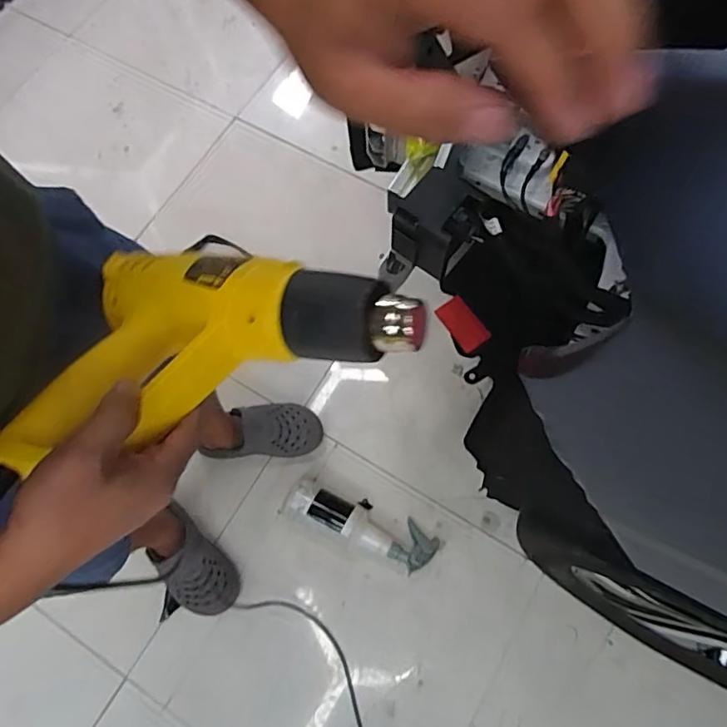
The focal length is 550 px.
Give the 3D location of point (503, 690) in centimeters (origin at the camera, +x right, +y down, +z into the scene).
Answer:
(26.9, 62.8, 106.2)

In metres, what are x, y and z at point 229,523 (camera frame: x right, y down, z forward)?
(-0.276, 0.331, 1.145)

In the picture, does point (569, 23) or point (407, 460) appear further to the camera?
point (407, 460)

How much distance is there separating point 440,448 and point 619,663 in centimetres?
52.5

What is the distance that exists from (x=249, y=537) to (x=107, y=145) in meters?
1.14

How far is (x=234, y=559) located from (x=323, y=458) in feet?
0.89

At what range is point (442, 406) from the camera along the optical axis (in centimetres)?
124.5

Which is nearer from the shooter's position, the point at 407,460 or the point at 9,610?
the point at 9,610

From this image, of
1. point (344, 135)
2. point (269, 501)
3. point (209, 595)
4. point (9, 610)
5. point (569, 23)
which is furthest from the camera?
point (344, 135)

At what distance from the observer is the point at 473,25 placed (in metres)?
0.16

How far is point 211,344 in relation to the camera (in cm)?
37.4

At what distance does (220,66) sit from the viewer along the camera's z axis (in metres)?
1.58

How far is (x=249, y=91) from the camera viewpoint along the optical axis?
152.2 centimetres

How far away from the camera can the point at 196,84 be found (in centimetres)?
156.9

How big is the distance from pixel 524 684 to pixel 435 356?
0.68 meters

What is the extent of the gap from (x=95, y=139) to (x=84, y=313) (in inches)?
48.77

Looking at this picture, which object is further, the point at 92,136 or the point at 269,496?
the point at 92,136

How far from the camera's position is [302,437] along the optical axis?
45.53 inches

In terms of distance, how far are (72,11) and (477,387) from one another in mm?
1683

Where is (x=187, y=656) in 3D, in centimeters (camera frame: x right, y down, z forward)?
(-35.7, 59.4, 112.2)

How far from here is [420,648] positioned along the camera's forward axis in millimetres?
1092

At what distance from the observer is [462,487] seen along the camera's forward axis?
46.42 inches

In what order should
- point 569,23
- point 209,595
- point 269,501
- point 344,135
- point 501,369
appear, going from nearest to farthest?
point 569,23 < point 501,369 < point 209,595 < point 269,501 < point 344,135
